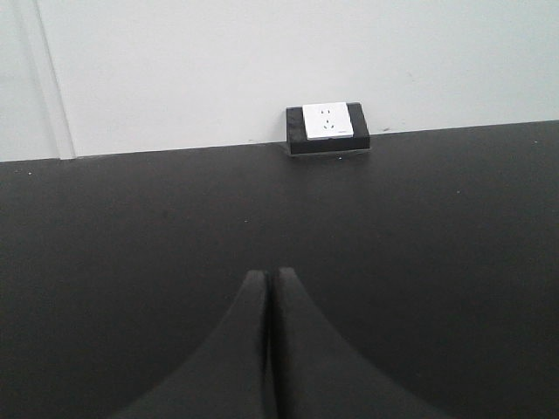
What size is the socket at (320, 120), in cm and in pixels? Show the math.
Actual size ~ 8.4 cm
Edge pixels: (304, 122), (349, 118)
Apparent size = sqrt((349 - 304)**2 + (122 - 118)**2) = 45 px
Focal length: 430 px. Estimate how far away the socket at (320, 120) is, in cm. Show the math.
Distance = focal length * actual size / apparent size = 430 * 8.4 / 45 = 80.3 cm
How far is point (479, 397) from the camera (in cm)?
29.2
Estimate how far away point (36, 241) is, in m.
0.540
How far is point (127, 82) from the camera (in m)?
0.805
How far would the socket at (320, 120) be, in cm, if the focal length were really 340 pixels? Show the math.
Distance = focal length * actual size / apparent size = 340 * 8.4 / 45 = 63.5 cm
